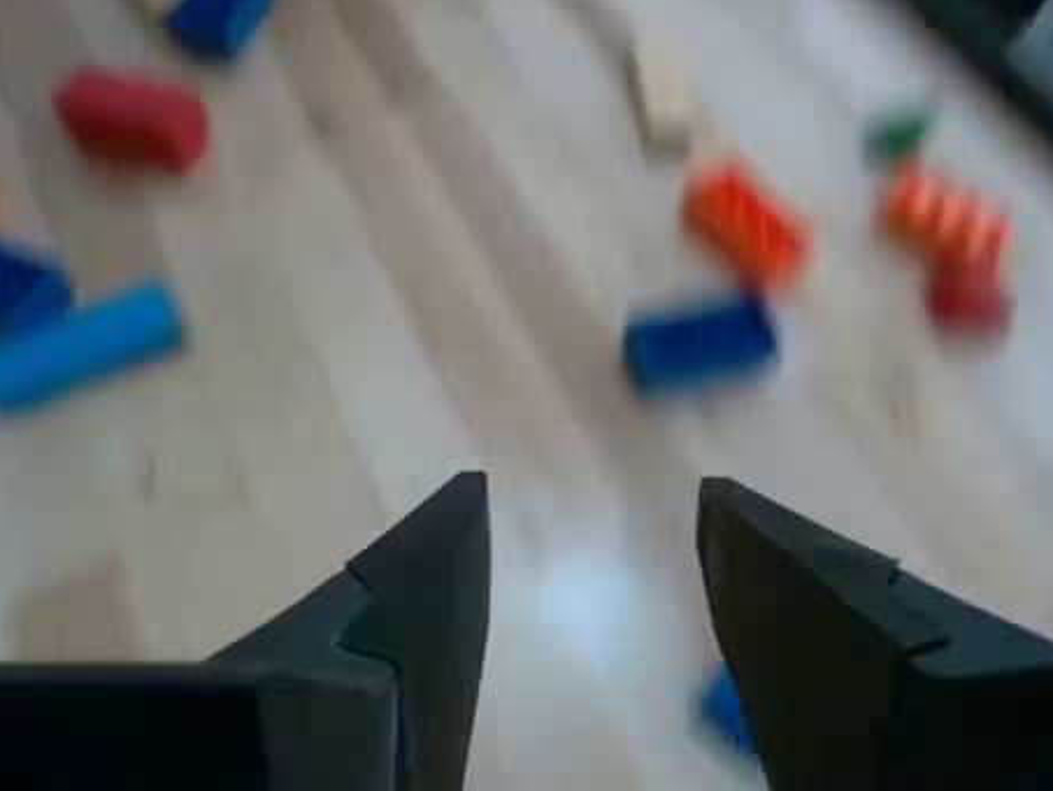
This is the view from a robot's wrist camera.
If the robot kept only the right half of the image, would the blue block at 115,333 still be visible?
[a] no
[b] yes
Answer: [a] no
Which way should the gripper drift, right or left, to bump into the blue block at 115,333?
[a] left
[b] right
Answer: [a] left
